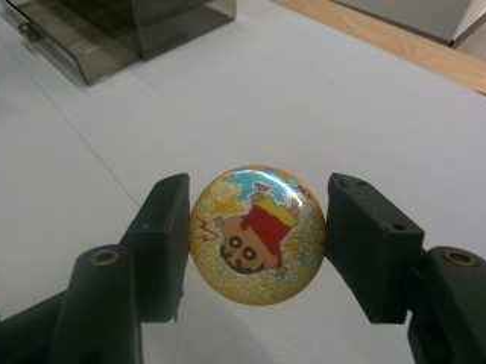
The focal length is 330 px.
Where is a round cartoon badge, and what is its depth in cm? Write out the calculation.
Position in the image: (255, 216)
Edge pixels: (257, 166), (257, 304)
Span in the image = 304 - 166 = 138 px
Real span: about 3.6 cm
Distance = focal length * real span / span in the image = 330 * 3.6 / 138 = 8.6 cm
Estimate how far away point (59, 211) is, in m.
0.23
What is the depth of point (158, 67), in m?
0.34
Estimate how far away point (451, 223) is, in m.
0.22
